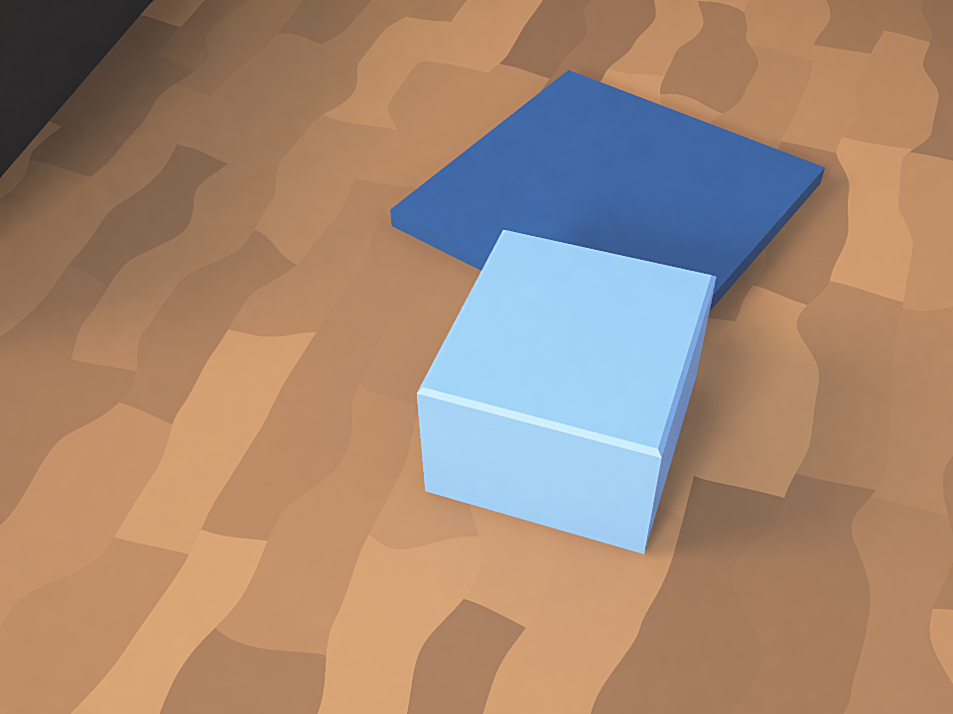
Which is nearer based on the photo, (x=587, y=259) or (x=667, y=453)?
(x=667, y=453)

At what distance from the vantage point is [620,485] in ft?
0.685

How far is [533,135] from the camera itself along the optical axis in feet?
1.047

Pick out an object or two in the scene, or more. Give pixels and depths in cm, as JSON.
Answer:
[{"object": "block", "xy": [565, 388], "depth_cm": 21.0}]

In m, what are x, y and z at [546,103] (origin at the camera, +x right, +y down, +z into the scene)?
(0.022, -0.080, 0.331)

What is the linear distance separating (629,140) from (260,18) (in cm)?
15.2

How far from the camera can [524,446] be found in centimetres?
21.1

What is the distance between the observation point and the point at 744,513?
0.757 ft

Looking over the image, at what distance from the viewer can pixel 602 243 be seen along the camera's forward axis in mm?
284

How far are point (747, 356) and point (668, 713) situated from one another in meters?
0.098

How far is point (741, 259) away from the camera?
27.9 centimetres

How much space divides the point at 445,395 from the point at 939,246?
0.529 feet

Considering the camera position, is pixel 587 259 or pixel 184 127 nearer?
pixel 587 259

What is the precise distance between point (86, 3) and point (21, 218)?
9.0cm

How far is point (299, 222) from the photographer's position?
30.2cm

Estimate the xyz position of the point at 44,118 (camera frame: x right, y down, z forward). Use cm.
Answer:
(-13.8, -7.6, 33.6)

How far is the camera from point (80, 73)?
1.158ft

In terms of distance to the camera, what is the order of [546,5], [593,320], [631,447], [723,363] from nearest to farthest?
[631,447], [593,320], [723,363], [546,5]
